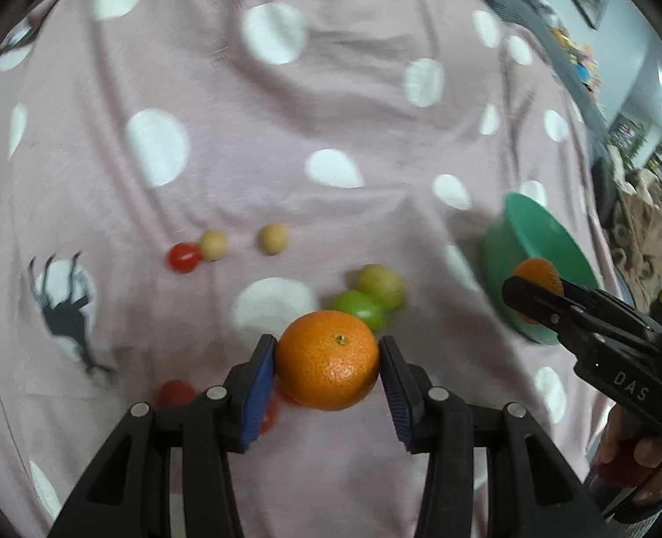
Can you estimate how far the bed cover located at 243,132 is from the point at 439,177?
approximately 29.8 cm
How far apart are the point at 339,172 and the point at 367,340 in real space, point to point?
approximately 24.1 cm
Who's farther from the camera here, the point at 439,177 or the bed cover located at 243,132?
the point at 439,177
